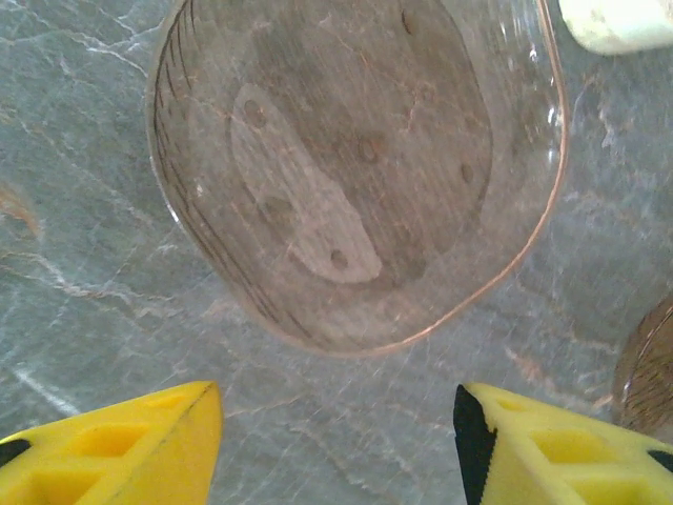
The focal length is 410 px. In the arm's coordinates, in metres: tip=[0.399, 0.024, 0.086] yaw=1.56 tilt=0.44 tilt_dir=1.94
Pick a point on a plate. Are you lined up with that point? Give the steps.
Plate: pixel (352, 168)
Spot straight below the gripper: (262, 296)
Gap right in the picture ≈ 0.038 m
Gap up in the picture ≈ 0.046 m
Picture right, in the arm's axes = (cos(yaw), sin(yaw)) = (cos(1.56), sin(1.56)) = (0.011, 1.000)
Picture up, in the arm's axes = (-sin(yaw), cos(yaw)) = (-1.000, 0.011)
Move = gap right × picture right + gap up × picture up = 0.038 × (0.011, 1.000) + 0.046 × (-1.000, 0.011) = (-0.046, 0.039) m
Goal = tip + move = (0.399, 0.024) + (-0.046, 0.039) = (0.353, 0.063) m
Length of the move = √((-0.046)² + 0.039²) = 0.060 m
Lined up (within 0.02 m)? 0.060 ≥ 0.02, so no
